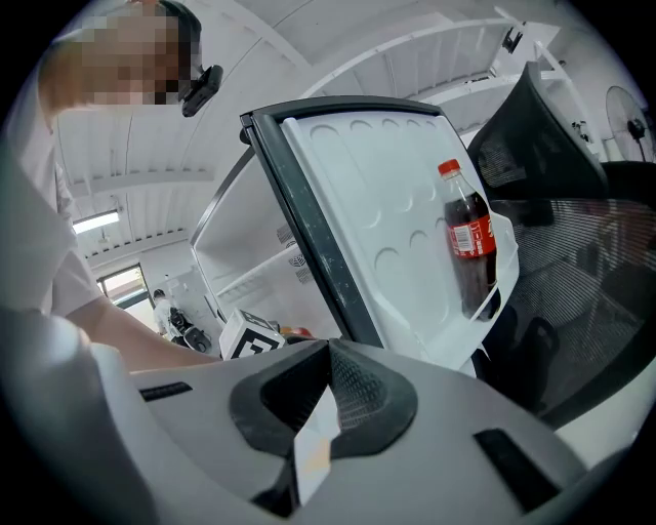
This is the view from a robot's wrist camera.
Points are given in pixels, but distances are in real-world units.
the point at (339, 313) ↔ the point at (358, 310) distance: 2.0 centimetres.
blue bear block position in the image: Not found.
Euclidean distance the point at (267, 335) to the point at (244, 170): 25.7 centimetres.
